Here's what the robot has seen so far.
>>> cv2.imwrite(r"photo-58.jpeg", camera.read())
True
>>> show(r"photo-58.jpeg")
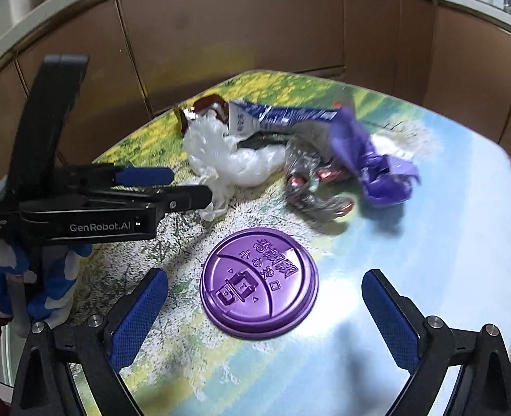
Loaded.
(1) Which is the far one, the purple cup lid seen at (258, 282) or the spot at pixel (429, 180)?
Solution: The spot at pixel (429, 180).
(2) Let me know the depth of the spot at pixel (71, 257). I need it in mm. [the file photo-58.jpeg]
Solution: Approx. 129 mm.
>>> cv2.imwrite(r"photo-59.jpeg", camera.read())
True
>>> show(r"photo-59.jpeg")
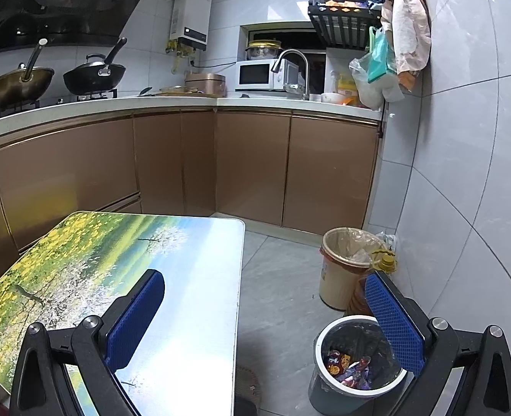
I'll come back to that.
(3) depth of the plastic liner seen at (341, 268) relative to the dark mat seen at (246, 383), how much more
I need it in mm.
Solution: Approx. 251 mm.
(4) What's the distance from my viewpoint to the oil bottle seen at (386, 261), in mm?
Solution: Approx. 645 mm.
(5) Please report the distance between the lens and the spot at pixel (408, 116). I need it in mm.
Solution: Approx. 755 mm.
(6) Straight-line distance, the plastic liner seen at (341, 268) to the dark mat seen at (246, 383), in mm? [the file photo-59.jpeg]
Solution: Approx. 513 mm.
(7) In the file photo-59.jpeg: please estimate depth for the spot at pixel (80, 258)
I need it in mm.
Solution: Approx. 417 mm.
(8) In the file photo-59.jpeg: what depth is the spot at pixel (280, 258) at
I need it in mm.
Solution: Approx. 1231 mm.
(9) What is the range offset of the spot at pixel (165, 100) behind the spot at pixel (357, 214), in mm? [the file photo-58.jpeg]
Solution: Approx. 279 mm.
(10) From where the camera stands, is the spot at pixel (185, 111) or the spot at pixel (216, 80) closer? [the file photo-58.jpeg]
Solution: The spot at pixel (185, 111).
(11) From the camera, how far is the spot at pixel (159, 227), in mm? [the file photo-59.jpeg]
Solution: Approx. 577 mm.
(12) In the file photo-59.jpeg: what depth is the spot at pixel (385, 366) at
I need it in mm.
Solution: Approx. 465 mm.
